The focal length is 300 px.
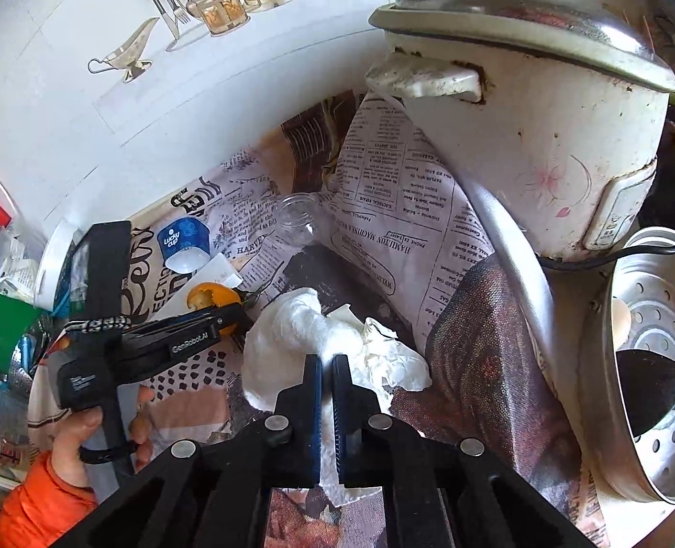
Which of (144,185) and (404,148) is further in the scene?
(144,185)

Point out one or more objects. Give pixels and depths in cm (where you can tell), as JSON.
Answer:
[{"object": "metal steamer pot", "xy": [673, 314]}, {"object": "crumpled white tissue", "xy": [291, 339], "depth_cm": 14.6}, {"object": "white rice cooker", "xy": [530, 134], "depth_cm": 12.3}]

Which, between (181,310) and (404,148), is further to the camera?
(181,310)

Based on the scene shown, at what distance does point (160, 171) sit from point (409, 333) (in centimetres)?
45.1

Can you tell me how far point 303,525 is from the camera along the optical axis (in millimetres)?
162

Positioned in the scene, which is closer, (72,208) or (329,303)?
(329,303)

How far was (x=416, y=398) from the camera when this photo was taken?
0.659 feet

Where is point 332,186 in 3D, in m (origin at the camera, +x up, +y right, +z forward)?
(0.101, -0.005, 0.331)

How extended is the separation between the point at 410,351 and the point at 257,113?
366mm

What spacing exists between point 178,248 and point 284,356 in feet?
0.800

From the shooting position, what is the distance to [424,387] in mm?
195

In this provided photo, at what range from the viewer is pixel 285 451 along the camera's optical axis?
0.070 metres

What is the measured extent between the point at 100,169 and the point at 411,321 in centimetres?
53.5

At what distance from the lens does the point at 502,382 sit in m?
0.143

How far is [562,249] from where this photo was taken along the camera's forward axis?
17.1 cm

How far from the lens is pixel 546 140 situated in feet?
0.389

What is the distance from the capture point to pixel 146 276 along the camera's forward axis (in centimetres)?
39.5

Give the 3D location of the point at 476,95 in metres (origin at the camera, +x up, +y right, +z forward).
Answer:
(0.098, 0.077, 0.127)
